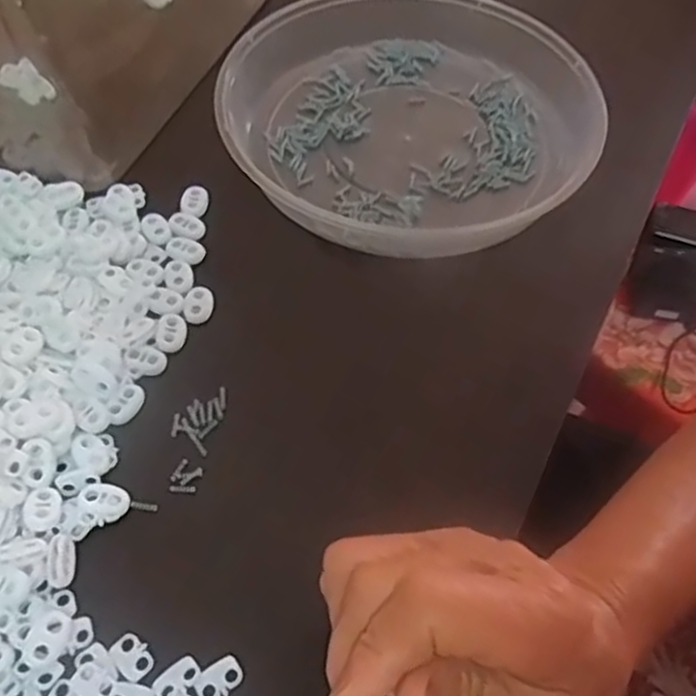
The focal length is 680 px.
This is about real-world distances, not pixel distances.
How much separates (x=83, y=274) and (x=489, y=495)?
0.25 metres

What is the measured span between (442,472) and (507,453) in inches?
1.51

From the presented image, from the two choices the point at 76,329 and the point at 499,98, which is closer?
the point at 76,329

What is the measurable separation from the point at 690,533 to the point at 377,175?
10.80 inches

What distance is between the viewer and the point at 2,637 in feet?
0.92

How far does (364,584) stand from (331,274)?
222mm

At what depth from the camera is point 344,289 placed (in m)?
0.39

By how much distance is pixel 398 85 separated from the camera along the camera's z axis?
19.09 inches

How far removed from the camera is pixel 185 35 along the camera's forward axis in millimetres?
511

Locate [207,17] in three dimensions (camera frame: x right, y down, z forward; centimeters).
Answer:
(-10.5, -24.7, 52.8)

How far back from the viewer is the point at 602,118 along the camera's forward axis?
41.7 centimetres

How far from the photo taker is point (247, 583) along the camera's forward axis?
384mm

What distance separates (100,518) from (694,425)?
10.99 inches

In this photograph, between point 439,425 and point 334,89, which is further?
point 334,89

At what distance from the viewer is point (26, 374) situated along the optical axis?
34.2 cm

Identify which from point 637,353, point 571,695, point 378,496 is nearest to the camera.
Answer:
point 571,695

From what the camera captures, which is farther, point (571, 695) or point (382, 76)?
point (382, 76)

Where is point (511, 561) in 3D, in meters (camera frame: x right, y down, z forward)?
(0.051, 0.067, 0.209)

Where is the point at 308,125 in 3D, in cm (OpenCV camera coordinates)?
(-2.5, -14.8, 46.3)

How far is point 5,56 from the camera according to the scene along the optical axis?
0.43 m

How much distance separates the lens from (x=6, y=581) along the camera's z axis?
0.935 feet

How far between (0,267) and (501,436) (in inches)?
11.32

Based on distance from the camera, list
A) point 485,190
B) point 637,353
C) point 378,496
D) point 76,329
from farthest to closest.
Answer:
1. point 637,353
2. point 485,190
3. point 378,496
4. point 76,329
